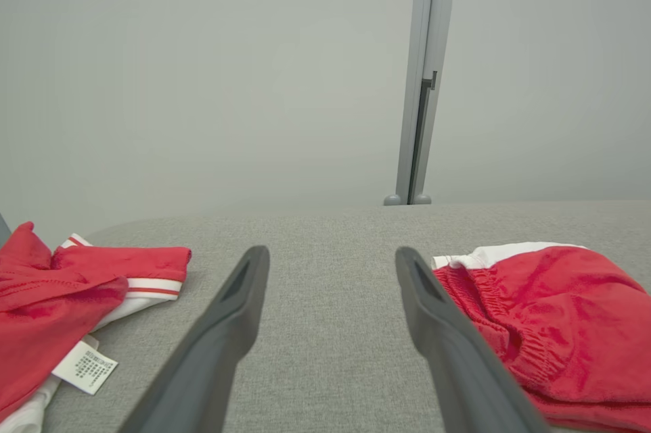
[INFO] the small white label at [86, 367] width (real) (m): 0.030
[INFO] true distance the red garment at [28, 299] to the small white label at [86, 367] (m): 0.062
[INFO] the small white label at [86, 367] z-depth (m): 0.224
